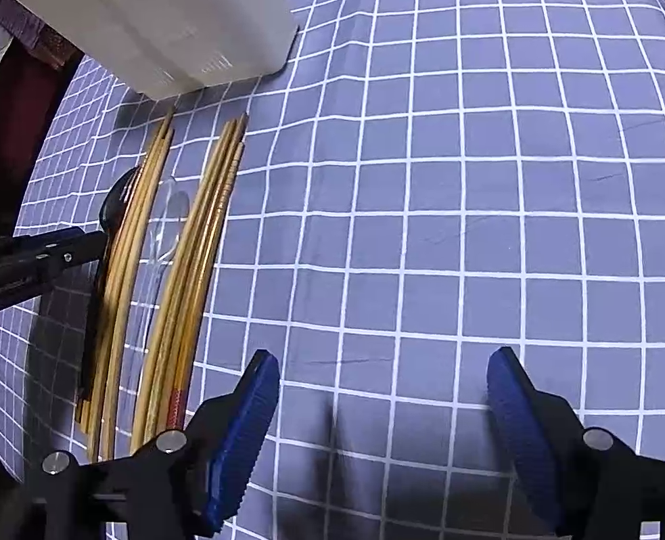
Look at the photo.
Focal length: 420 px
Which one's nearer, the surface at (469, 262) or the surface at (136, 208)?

surface at (469, 262)

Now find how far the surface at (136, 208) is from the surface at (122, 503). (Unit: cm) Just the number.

23.5

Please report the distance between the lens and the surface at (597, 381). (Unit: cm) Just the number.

13.5

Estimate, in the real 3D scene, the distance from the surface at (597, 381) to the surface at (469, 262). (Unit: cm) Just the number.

7.4

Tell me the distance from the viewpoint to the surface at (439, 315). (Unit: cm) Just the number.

16.9

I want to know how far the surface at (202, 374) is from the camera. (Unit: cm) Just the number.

21.1

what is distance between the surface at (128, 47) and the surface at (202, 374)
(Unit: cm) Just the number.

21.1

